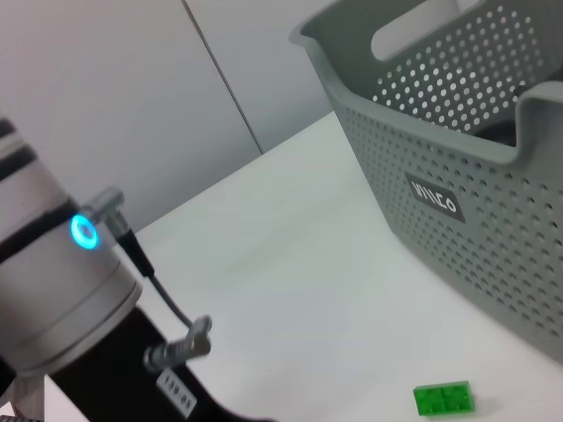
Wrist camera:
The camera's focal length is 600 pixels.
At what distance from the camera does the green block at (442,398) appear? Somewhere near 356 mm.
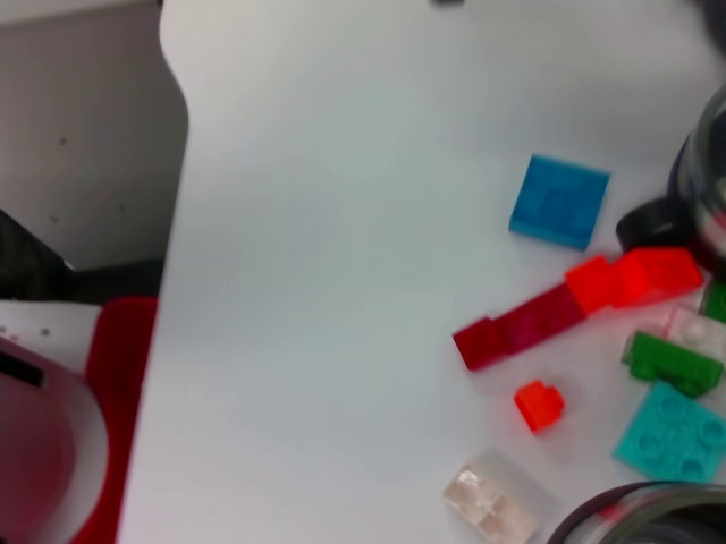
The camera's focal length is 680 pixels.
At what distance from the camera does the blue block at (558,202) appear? Somewhere near 279 mm.
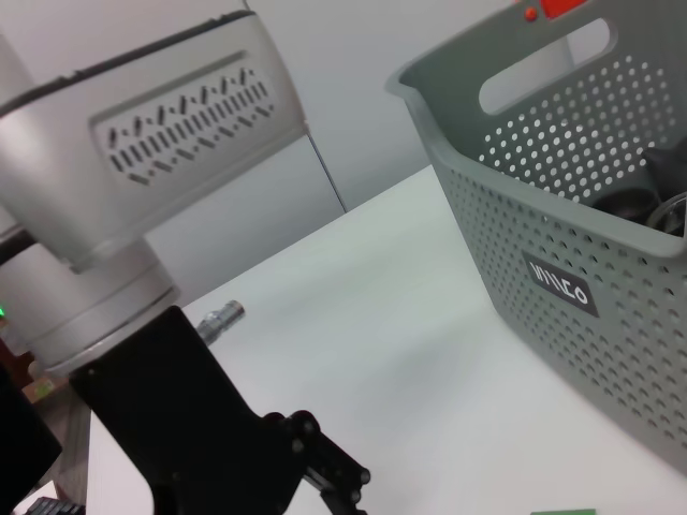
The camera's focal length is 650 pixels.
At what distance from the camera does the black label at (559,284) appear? Somewhere near 324 mm.
